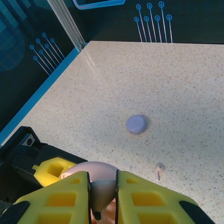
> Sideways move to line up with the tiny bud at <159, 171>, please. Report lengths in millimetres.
116 mm right, roughly.
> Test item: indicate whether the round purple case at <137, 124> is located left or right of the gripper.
It's right for the round purple case at <137, 124>.
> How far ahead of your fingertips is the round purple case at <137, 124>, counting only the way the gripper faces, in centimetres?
That'd be 31 cm.
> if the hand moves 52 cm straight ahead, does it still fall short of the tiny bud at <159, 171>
no
